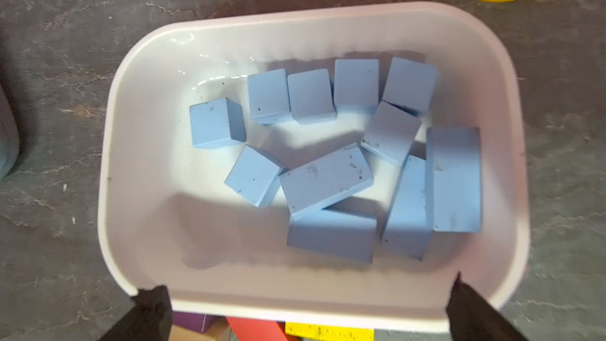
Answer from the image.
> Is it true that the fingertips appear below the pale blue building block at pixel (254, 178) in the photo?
yes
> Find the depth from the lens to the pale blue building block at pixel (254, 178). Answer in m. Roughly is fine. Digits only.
0.22
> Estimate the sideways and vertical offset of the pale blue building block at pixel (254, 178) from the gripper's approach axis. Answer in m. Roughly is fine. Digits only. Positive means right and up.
(-0.04, -0.04)
